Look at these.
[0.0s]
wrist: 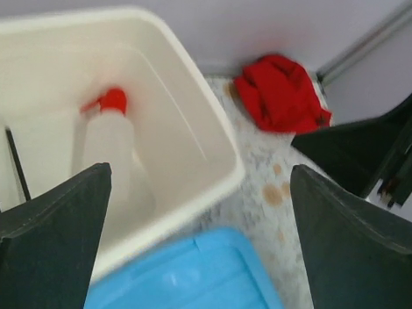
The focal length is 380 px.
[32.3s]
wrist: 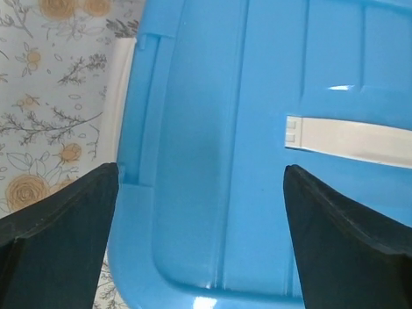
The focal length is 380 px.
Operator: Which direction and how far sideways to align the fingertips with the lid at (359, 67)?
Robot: 10.4 cm right
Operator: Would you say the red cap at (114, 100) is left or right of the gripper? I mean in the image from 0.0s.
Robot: Left
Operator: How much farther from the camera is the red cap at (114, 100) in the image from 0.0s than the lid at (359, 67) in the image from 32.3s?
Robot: 25.4 cm
